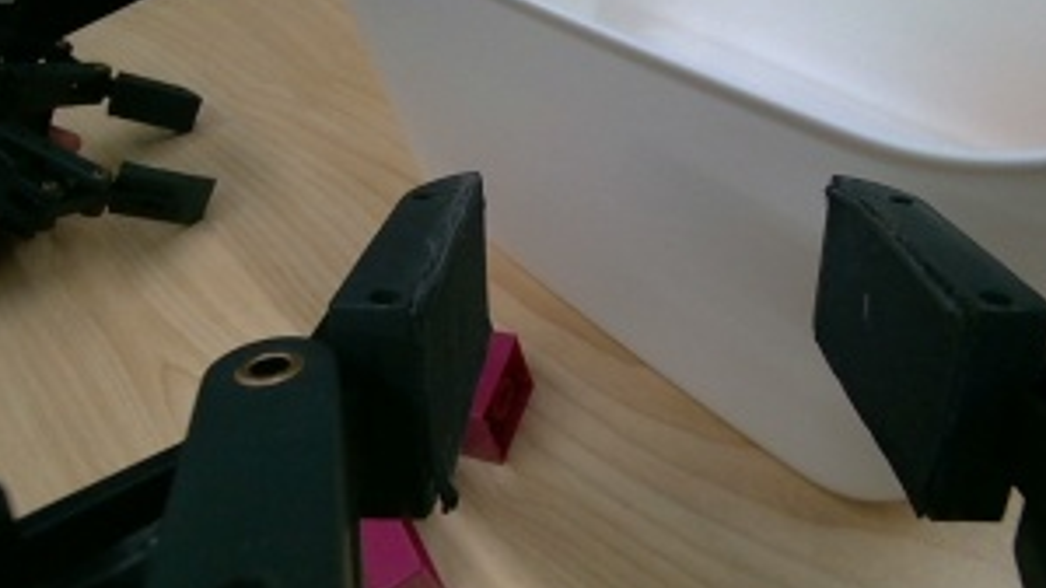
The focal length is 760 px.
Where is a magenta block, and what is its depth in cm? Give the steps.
Position in the image: (495, 397)
Opposite edges: (486, 461), (517, 339)
Span in the image = √((517 − 486)² + (461 − 339)²) = 126 px
Real span ≈ 4.1 cm
Depth = focal length × real span ÷ span in the image = 760 × 4.1 ÷ 126 = 24.7 cm
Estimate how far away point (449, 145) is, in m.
0.266
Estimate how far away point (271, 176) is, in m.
0.373
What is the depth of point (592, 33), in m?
0.153
